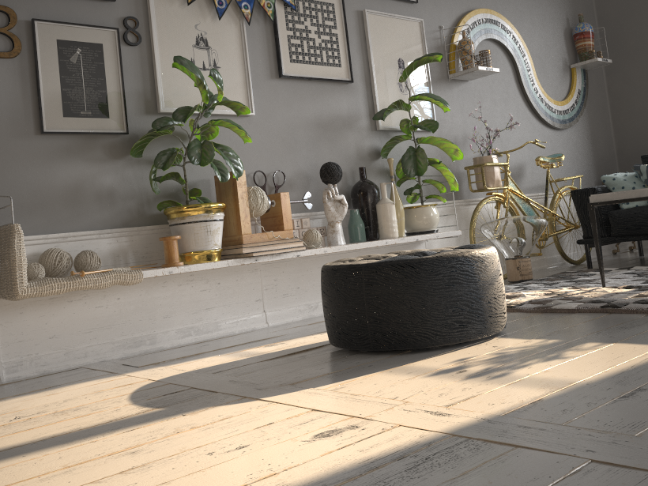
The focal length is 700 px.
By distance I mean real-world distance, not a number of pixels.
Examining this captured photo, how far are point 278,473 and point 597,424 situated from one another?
2.20 ft

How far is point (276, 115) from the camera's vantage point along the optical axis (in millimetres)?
3983

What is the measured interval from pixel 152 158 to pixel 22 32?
825 millimetres

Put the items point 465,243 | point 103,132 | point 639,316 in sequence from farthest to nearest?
point 465,243
point 103,132
point 639,316

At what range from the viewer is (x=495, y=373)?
2.09 meters

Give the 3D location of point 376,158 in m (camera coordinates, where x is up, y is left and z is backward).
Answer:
(0.55, -0.34, -4.49)

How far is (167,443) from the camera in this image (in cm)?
173

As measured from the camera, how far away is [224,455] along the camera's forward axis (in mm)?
1576

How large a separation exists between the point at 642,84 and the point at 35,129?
5.37 meters

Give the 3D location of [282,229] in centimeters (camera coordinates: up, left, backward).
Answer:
(7, 22, -364)

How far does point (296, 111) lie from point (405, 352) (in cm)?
194

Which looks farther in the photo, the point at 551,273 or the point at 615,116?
the point at 615,116

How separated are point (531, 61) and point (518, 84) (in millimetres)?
266

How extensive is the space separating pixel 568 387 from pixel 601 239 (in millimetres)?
3452

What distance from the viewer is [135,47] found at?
3.43m

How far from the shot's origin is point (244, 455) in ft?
5.11

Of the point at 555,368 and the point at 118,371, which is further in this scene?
the point at 118,371

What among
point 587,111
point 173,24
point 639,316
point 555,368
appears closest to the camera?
point 555,368

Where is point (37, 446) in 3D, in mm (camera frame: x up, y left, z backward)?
(-521, 738, -1841)

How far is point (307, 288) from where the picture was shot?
13.3 feet

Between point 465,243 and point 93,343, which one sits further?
point 465,243

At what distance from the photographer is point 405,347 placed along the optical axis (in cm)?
254

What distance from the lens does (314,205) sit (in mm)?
4123
